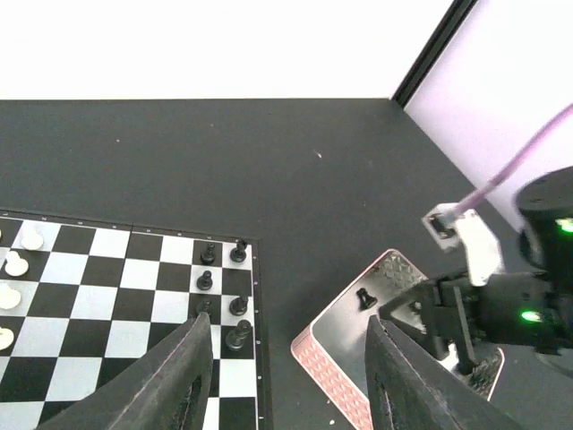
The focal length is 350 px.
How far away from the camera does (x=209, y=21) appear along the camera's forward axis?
0.495 metres

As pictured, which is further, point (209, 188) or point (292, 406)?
point (209, 188)

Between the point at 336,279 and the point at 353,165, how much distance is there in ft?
0.761

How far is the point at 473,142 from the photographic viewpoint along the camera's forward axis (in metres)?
0.721

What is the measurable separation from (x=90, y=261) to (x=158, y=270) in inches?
2.40

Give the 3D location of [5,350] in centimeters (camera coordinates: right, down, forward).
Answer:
(-21.4, 10.1, 26.4)

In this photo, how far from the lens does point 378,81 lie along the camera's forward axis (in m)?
0.767

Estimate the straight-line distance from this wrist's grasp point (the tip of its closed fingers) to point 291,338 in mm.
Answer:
284

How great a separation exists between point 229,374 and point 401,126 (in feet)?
2.001

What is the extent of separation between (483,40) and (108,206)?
72.2 centimetres

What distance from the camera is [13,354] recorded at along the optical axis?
0.264 meters

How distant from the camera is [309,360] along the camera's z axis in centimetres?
33.4

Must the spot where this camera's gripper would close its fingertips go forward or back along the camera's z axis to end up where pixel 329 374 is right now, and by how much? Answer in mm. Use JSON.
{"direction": "forward", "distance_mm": 224}

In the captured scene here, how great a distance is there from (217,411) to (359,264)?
0.817ft

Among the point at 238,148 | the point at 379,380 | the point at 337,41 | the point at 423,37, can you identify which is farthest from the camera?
the point at 423,37

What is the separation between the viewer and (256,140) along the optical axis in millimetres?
547

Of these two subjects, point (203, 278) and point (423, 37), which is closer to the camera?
point (203, 278)

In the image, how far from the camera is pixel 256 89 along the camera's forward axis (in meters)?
0.631

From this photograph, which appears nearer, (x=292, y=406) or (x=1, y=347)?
(x=1, y=347)

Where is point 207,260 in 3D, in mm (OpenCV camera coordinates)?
(-84, 45, 366)

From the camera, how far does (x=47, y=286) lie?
0.301 m

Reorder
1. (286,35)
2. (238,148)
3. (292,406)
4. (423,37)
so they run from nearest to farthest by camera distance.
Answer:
(292,406)
(238,148)
(286,35)
(423,37)

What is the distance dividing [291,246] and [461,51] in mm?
580

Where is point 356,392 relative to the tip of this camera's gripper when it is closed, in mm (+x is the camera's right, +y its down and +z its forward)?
(59, 119, 207)

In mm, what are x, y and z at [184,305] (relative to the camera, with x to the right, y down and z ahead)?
(-98, 84, 332)

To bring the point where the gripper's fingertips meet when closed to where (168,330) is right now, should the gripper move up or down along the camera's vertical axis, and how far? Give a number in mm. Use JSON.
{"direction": "down", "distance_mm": 68}

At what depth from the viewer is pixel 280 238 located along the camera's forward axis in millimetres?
441
